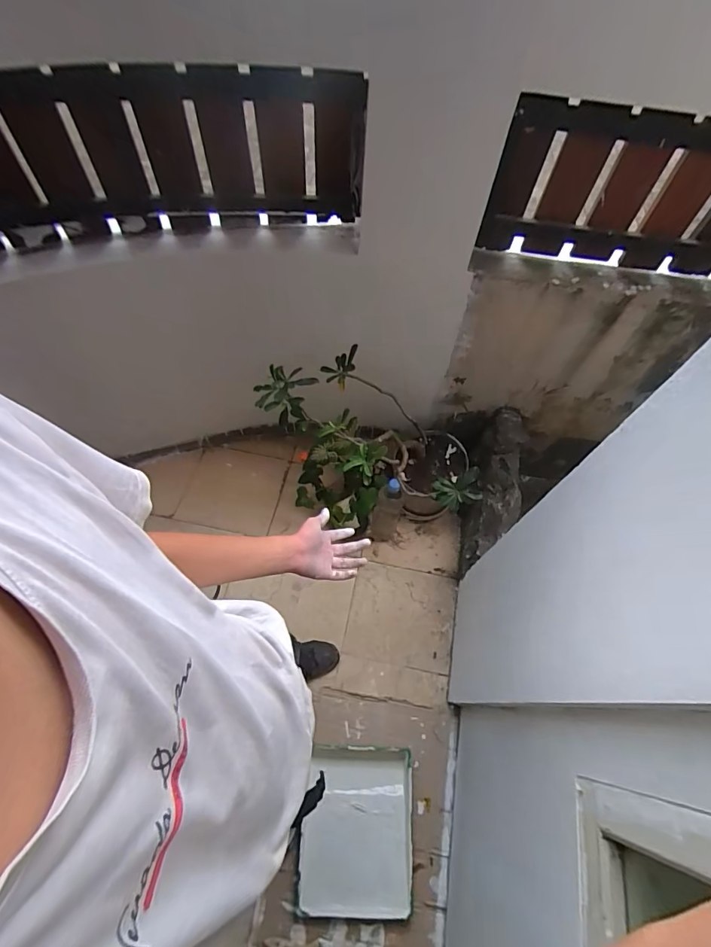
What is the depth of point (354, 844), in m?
1.116
